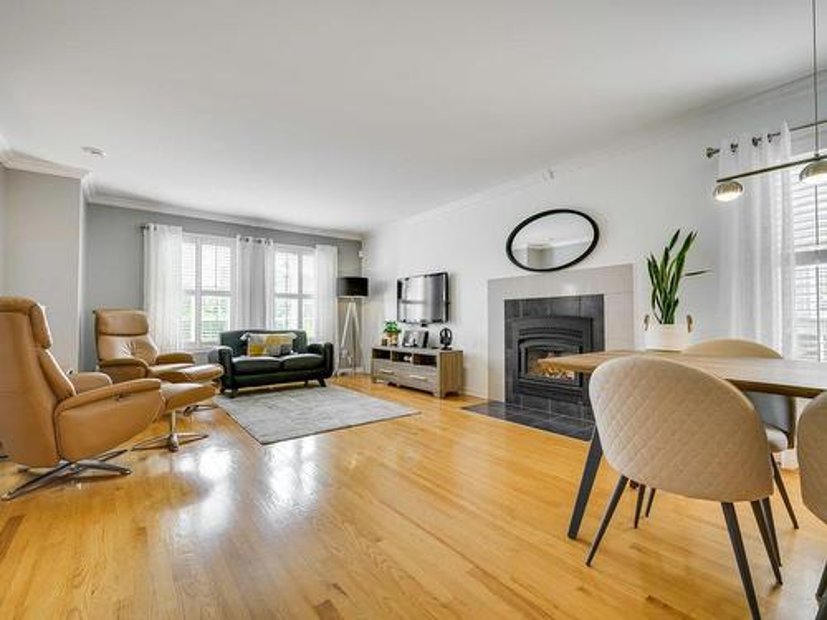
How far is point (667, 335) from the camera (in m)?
2.578
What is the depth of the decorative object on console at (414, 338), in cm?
544.3
